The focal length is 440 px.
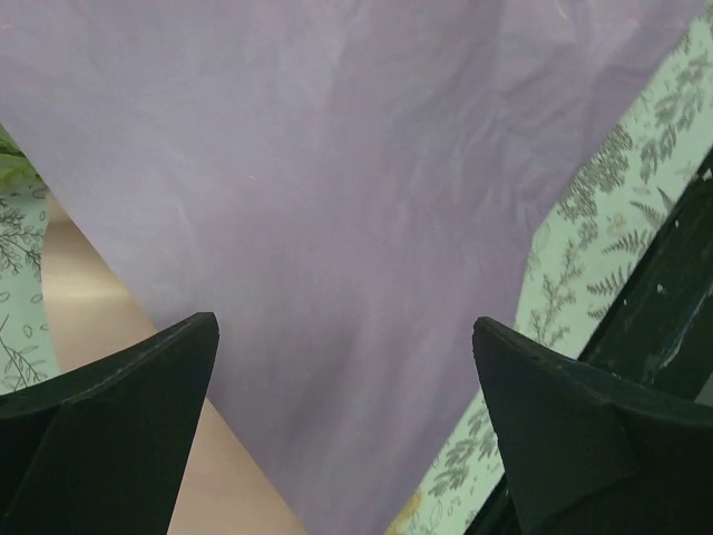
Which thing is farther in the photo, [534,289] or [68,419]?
[534,289]

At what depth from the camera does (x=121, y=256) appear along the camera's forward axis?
5.97 inches

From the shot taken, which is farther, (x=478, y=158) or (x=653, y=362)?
(x=653, y=362)

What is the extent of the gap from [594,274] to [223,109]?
0.284m

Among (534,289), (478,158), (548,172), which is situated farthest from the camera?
(534,289)

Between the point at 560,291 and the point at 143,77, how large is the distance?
11.45 inches

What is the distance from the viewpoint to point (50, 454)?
67mm

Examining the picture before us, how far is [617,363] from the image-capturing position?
13.35 inches

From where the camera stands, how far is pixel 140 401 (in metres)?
0.096

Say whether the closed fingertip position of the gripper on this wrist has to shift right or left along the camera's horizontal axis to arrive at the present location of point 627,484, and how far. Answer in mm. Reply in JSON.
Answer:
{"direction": "right", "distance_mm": 45}

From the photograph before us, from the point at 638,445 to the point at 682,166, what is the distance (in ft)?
1.178

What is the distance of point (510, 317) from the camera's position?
300 millimetres

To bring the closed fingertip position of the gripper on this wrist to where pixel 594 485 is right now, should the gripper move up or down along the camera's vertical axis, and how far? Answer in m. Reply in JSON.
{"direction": "down", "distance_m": 0.020}

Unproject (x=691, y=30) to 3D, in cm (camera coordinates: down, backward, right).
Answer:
(-17.7, -31.9, 25.3)

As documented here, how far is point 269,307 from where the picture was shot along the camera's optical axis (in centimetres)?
18.5

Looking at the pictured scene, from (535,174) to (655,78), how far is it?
5.36 inches

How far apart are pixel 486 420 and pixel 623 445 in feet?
0.855

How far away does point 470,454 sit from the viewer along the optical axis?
1.020 feet

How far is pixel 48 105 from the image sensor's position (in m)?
0.144

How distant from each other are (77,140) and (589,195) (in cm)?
31.3

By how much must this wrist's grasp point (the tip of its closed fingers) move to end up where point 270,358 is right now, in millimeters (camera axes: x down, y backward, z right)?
(19, -37, -32)

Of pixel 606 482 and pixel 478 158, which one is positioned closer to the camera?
pixel 606 482

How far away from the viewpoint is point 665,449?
0.060 meters

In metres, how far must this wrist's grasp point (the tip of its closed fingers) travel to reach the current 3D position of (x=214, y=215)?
0.069

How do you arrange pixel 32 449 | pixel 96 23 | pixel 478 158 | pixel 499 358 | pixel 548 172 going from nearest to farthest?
1. pixel 32 449
2. pixel 499 358
3. pixel 96 23
4. pixel 478 158
5. pixel 548 172

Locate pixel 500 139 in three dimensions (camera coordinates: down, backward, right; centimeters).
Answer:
(-7.8, -25.8, 9.1)

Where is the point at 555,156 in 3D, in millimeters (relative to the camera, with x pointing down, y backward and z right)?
(-72, -271, 130)
